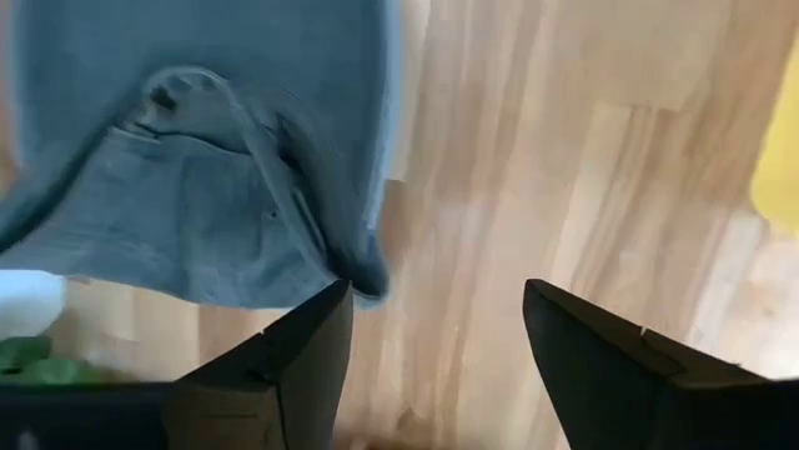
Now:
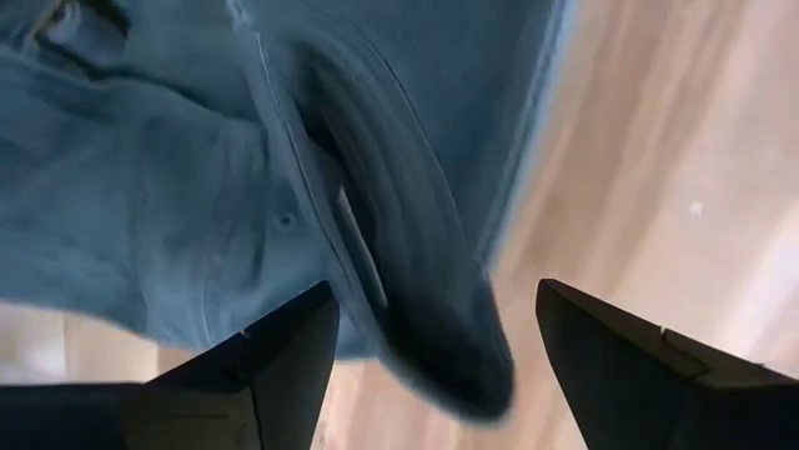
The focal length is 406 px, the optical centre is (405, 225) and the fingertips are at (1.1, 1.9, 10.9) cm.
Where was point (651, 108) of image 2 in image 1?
[487, 126]
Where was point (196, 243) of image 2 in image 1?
[220, 232]
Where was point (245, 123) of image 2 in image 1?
[245, 156]
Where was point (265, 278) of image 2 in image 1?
[264, 250]
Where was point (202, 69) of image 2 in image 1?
[217, 126]
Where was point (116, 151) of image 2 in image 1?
[169, 178]
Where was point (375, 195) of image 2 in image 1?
[318, 192]
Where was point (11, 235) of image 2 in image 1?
[107, 235]
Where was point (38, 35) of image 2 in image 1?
[136, 123]
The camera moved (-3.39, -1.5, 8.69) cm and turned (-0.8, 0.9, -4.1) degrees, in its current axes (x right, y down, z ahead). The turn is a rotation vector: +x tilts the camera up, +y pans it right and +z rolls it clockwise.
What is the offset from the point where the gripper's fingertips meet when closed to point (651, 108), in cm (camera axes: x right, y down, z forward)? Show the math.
Match in image 1: (487, 126)
Lens distortion: small
Corrected for the turn = (487, 126) rotated by (0.8, -0.9, 4.1) degrees = (488, 126)
Disparity in x = 488 - 651 = -163 px
Pixels from centre = 488 - 405 = 83 px
Depth = (focal length * move right - pixels from centre * move ahead) / disparity = (406 * (-3.39) - 83 * 8.69) / (-163) = (-1376.34 - 721.27) / (-163) = -2097.61 / (-163) = 12.9 cm
Right of the camera = (x - centre x) * depth / focal length = (651 - 405) * 12.9 / 406 = 7.8 cm
Down from the camera = (y - centre y) * depth / focal length = (108 - 225) * 12.9 / 406 = -3.7 cm
Offset = (right, down, depth) - fingertips = (7.8, -3.7, 12.9) - (1.1, 1.9, 10.9) = (6.7, -5.6, 2.0) cm
Between the fingers? no
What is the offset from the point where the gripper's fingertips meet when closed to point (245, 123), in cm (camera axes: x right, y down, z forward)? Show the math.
Match in image 1: (245, 156)
Lens distortion: small, but the point shifts too little to triangulate reliably
Depth by eye: about 14.4 cm
Right of the camera = (x - centre x) * depth / focal length = (245 - 405) * 14.4 / 406 = -5.7 cm
Down from the camera = (y - centre y) * depth / focal length = (123 - 225) * 14.4 / 406 = -3.6 cm
Offset = (right, down, depth) - fingertips = (-5.7, -3.6, 14.4) - (1.1, 1.9, 10.9) = (-6.8, -5.5, 3.5) cm
Between the fingers? no
